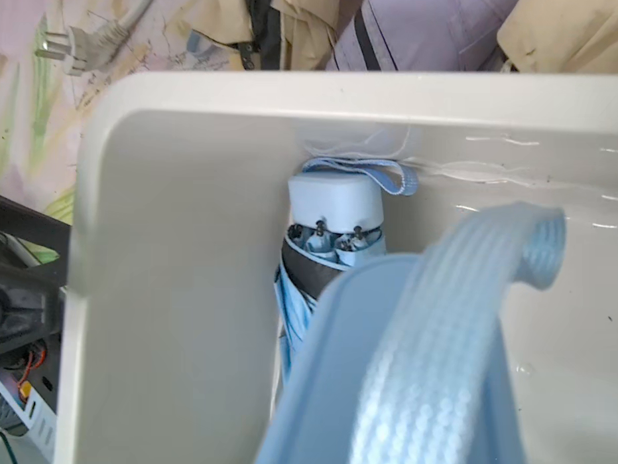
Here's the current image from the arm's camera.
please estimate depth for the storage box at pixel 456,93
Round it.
Approx. 10 cm

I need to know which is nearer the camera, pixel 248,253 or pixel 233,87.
Pixel 233,87

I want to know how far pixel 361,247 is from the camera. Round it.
Approx. 20 cm

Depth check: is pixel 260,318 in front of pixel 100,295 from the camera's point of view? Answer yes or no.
No

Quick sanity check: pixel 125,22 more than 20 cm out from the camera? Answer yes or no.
Yes

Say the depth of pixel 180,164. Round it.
Approx. 18 cm

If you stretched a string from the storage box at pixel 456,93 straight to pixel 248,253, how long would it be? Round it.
Approx. 15 cm

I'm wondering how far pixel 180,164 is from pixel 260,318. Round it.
Approx. 9 cm

